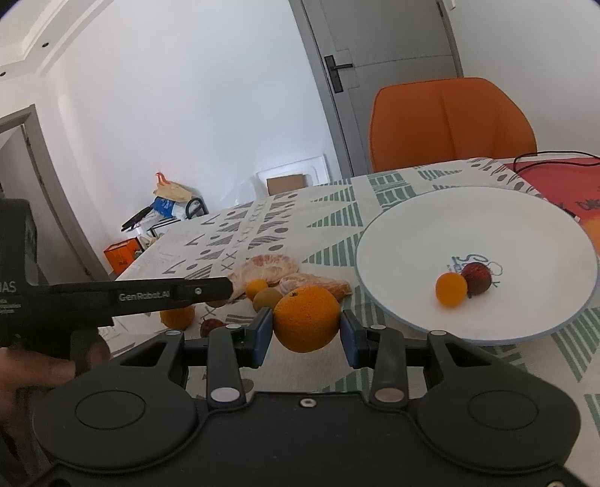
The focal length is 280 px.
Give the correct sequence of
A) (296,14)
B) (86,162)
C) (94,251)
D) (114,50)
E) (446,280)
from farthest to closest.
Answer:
(94,251) > (86,162) > (114,50) > (296,14) > (446,280)

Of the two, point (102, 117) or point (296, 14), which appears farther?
point (102, 117)

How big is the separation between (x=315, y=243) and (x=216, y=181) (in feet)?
5.547

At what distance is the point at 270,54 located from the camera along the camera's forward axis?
4.449ft

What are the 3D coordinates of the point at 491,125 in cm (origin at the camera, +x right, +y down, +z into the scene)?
(49.2, -32.9, 58.3)

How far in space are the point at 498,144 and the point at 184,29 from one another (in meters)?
1.877

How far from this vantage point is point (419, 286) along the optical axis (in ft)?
0.692

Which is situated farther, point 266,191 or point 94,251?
point 94,251

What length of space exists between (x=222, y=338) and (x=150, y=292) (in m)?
0.074

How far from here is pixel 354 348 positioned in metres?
0.094

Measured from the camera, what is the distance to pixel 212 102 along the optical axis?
60.89 inches

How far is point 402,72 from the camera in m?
1.309

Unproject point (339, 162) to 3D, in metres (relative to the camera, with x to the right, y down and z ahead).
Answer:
(0.189, -0.519, 1.654)

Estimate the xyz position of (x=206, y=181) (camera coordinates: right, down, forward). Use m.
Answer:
(-0.713, -0.462, 1.839)

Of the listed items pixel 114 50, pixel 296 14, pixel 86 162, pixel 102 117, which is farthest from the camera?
pixel 86 162

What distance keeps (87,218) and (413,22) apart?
9.896 ft

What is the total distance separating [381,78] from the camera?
1348 millimetres

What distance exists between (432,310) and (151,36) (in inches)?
86.92

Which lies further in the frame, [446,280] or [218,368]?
[446,280]

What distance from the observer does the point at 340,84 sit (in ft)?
4.601

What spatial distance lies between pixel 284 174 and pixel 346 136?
0.451 meters

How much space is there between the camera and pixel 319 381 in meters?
0.172

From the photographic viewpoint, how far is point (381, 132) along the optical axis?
629 mm
